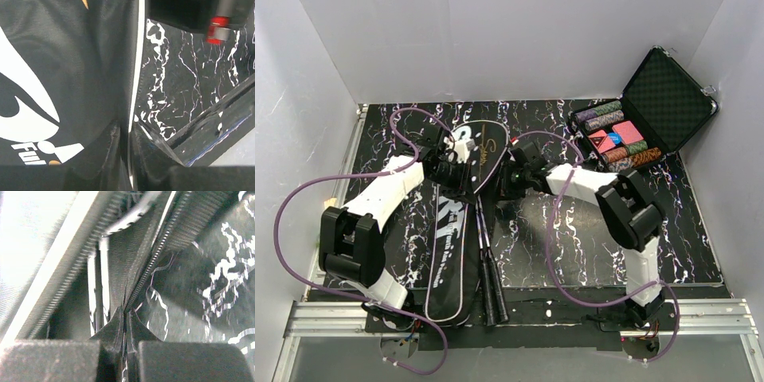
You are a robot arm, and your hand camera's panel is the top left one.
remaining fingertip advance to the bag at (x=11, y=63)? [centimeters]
about 7.1cm
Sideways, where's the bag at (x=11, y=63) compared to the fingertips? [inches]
left by 3.9in
